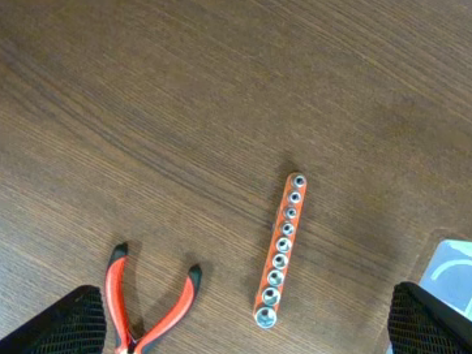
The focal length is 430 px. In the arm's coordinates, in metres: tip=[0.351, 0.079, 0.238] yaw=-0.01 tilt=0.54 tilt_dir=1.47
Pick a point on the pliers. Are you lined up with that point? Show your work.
Pliers: at (132, 349)
Spot straight below the gripper: (231, 225)
Offset right in the image ≈ -0.075 m
Offset up in the image ≈ -0.095 m
Image right, in the arm's axes = (cos(yaw), sin(yaw)) = (cos(-0.01), sin(-0.01)) = (1.000, -0.010)
Image up, in the arm's axes = (-sin(yaw), cos(yaw)) = (0.010, 1.000)
Move = offset right × image right + offset up × image up = -0.075 × (1.000, -0.010) + (-0.095) × (0.010, 1.000) = (-0.076, -0.094) m
Goal = tip + move = (0.351, 0.079) + (-0.076, -0.094) = (0.275, -0.015) m
Distance to move = √((-0.076)² + (-0.094)²) = 0.121 m
Lined up (within 0.02 m)? 0.121 ≥ 0.02, so no
